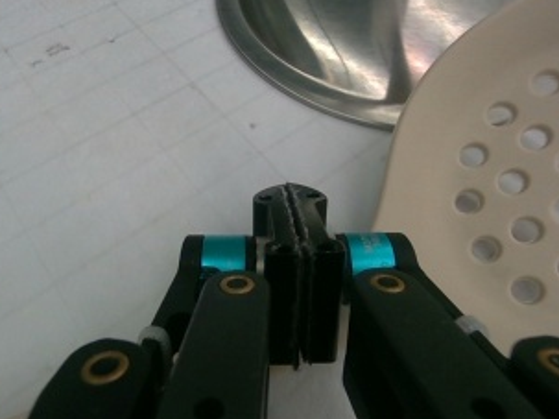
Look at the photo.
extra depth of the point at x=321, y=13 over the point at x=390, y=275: 8.9 centimetres
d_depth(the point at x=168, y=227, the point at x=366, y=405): 4.4 centimetres
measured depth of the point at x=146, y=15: 15.8 centimetres
